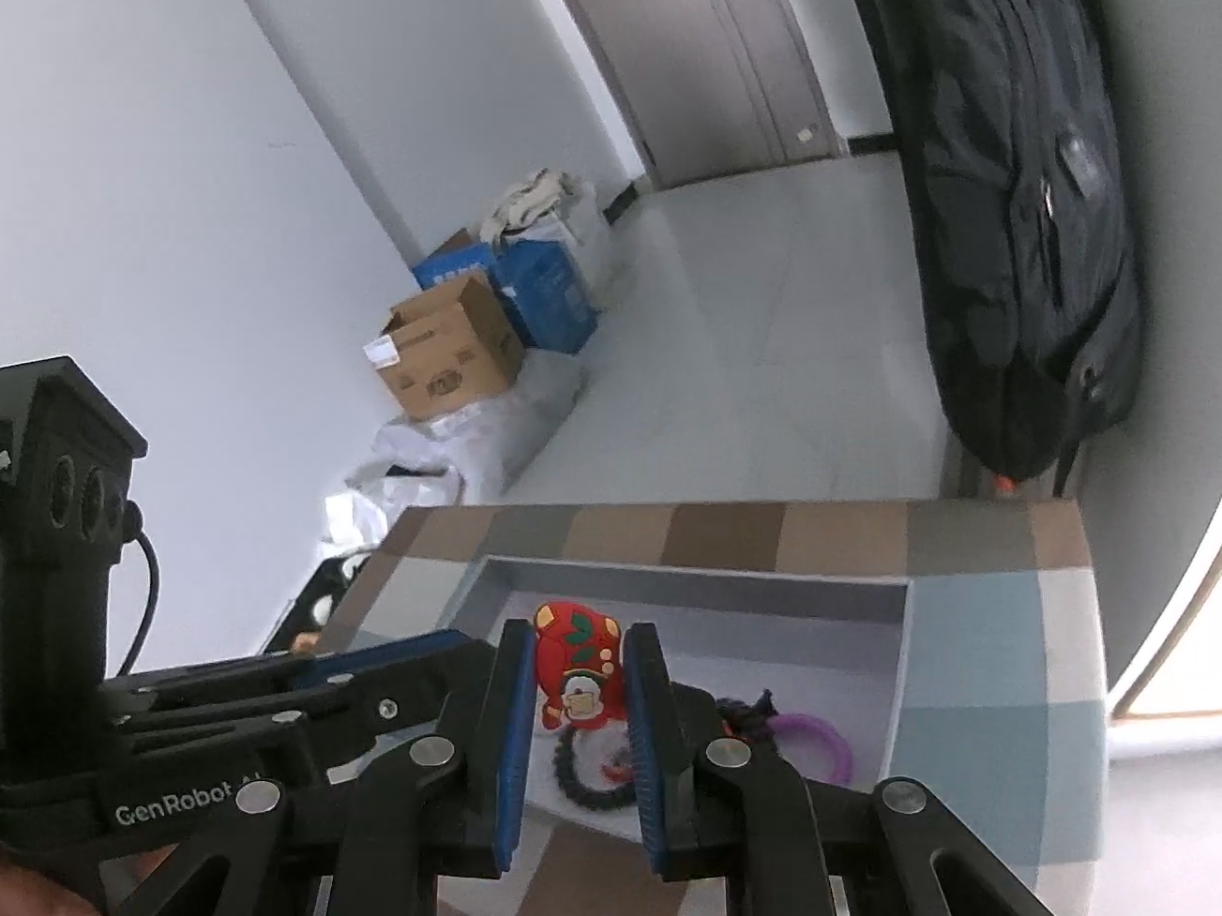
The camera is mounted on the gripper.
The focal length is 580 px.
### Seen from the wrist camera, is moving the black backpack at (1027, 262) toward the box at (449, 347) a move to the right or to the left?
left

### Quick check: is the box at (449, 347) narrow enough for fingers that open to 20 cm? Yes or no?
no

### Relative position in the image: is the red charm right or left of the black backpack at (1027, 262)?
left

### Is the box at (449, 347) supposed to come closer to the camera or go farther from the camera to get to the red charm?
closer

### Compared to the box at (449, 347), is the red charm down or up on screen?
down

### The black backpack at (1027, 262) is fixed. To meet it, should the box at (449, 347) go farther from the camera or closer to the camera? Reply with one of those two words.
closer

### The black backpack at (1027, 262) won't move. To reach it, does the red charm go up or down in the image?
up

